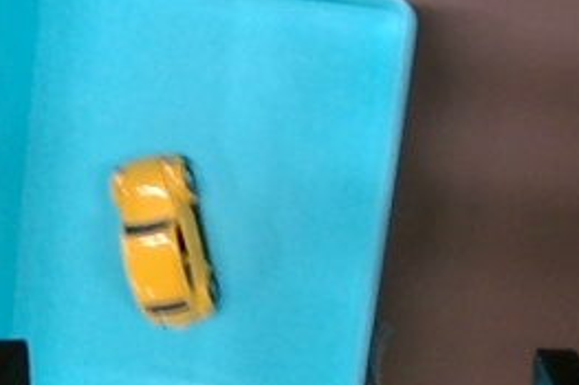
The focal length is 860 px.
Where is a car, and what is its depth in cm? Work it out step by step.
Position in the image: (170, 276)
Edge pixels: (144, 157), (182, 326)
Size in pixels = sqrt((182 - 144)^2 + (326 - 157)^2) = 173 px
Actual size: about 10.5 cm
Distance = focal length * actual size / size in pixels = 860 * 10.5 / 173 = 52.2 cm
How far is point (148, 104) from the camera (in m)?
0.53
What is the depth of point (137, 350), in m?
0.55
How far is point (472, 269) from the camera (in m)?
0.52
